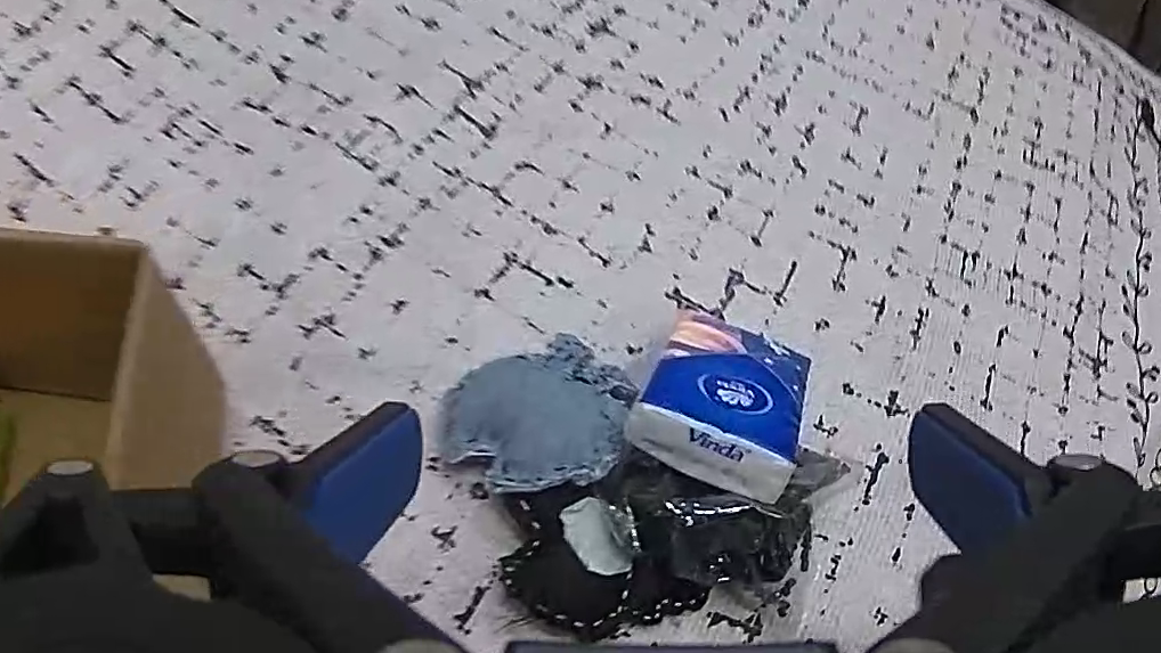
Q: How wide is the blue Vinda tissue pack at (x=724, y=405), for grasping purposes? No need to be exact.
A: 5 cm.
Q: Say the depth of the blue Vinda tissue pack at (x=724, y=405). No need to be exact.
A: 26 cm.
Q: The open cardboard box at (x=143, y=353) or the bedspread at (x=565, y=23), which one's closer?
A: The open cardboard box.
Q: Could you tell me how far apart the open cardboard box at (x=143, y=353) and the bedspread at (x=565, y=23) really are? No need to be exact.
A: 29 cm.
